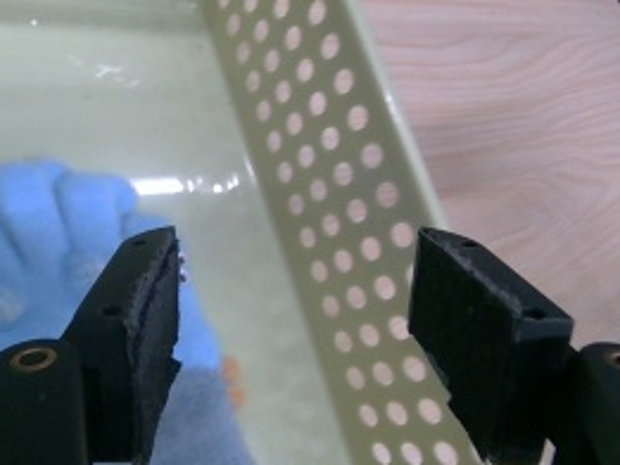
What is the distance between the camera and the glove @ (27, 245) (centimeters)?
15.7cm
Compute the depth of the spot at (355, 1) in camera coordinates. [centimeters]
19.0cm
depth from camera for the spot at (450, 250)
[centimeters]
9.2cm
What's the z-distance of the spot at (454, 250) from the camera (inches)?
3.6in
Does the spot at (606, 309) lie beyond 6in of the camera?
yep
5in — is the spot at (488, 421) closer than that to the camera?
yep
